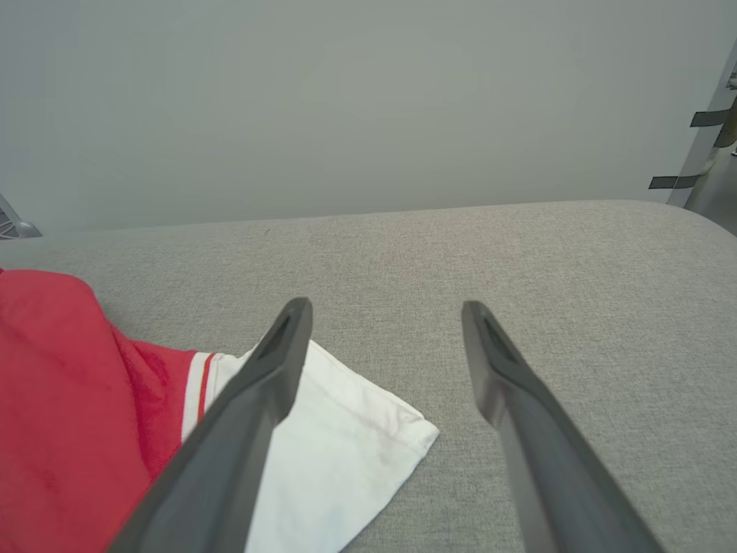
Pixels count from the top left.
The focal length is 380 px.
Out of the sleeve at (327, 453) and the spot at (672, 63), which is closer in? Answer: sleeve at (327, 453)
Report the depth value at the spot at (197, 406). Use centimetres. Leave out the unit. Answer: 21.4
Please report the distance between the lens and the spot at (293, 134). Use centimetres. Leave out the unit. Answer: 55.9
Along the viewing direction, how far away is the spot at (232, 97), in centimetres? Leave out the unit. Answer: 53.1
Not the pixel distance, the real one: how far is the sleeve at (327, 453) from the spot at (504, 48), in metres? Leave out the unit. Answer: 0.493
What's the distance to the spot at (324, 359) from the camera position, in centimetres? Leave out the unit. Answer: 23.6
